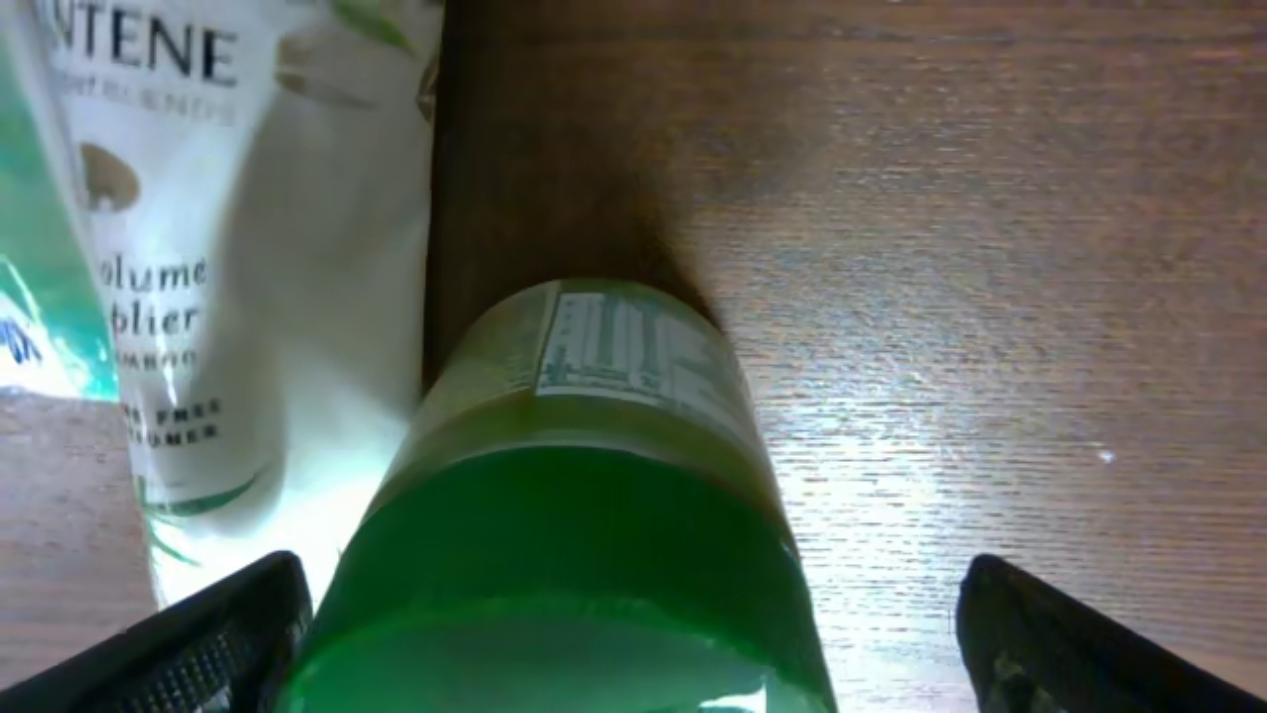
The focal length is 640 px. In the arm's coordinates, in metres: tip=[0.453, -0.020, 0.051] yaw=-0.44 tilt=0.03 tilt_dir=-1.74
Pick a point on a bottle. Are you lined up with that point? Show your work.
Bottle: at (569, 577)
Spot straight below the gripper: (626, 396)
Error right in the image: about -0.006 m
Error up in the image: about 0.025 m (as if seen from straight overhead; perspective puts the point's pixel below the landing spot)
Image right, in the arm's axes = (cos(yaw), sin(yaw)) = (cos(-0.44), sin(-0.44)) = (0.905, -0.426)
Image up, in the arm's axes = (-sin(yaw), cos(yaw)) = (0.426, 0.905)
Move = error right * image right + error up * image up = -0.006 * (0.905, -0.426) + 0.025 * (0.426, 0.905) = (0.005, 0.025) m
Goal = tip + move = (0.453, -0.020) + (0.005, 0.025) = (0.458, 0.005) m
Distance to move = sqrt(0.005^2 + 0.025^2) = 0.025 m
Lined up (within 0.02 m)? 0.025 >= 0.02, so no
